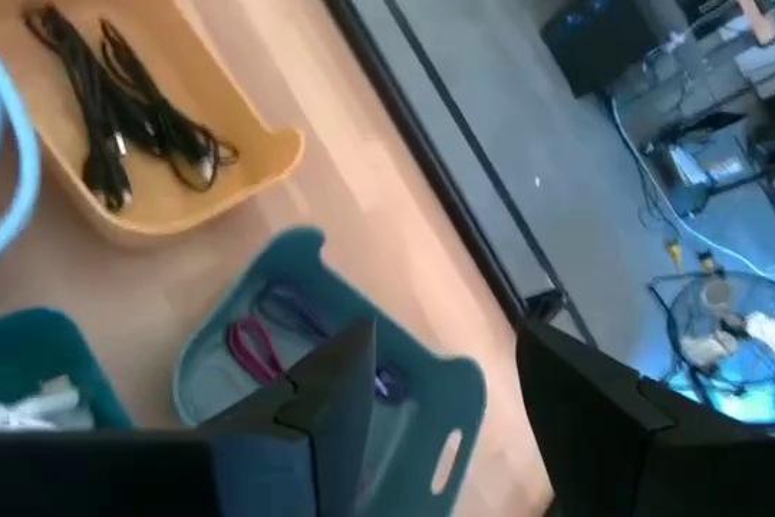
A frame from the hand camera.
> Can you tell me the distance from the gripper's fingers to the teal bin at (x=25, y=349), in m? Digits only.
0.252
